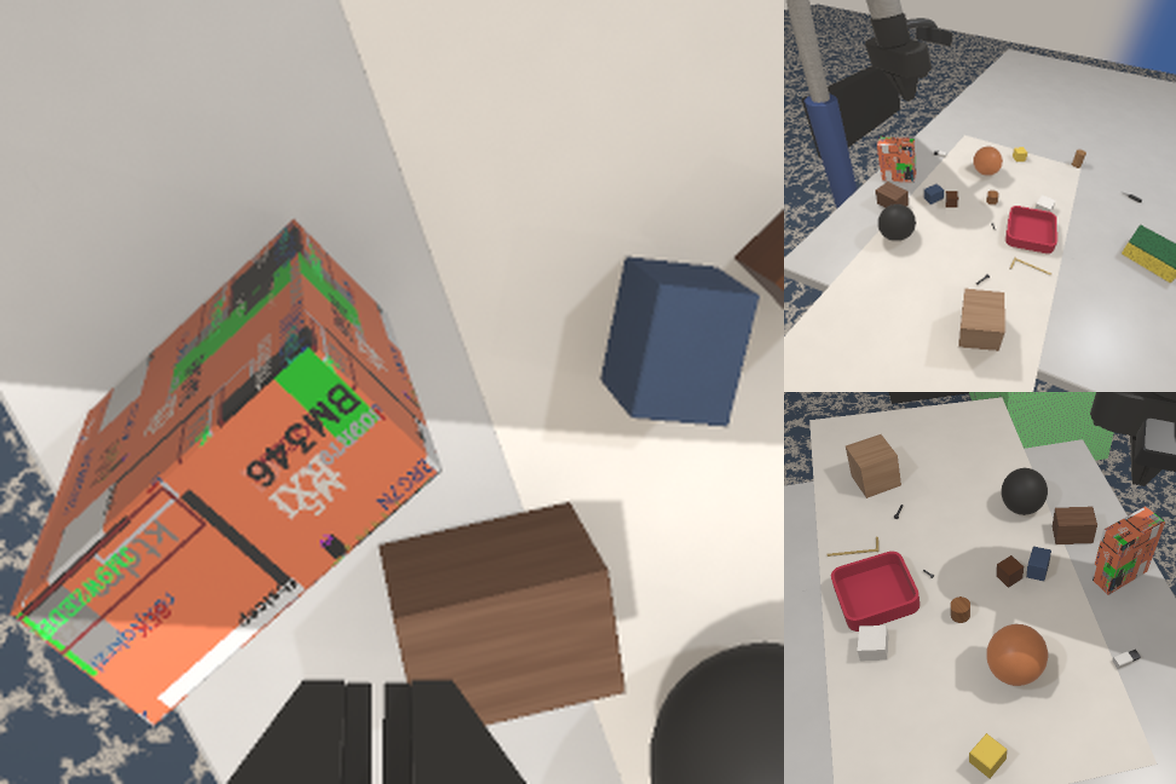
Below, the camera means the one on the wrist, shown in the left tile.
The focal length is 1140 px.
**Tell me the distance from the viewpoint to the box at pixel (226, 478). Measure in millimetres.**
That's 195 millimetres.

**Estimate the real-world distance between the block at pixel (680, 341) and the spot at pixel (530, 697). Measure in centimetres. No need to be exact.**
My estimate is 10 centimetres.

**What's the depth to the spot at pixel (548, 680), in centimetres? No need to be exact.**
Depth: 29 centimetres.

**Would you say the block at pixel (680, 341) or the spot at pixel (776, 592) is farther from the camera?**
The spot at pixel (776, 592).

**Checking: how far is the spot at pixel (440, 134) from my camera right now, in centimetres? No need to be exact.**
Looks like 27 centimetres.

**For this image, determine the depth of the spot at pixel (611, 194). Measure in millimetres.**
I'd say 282 millimetres.

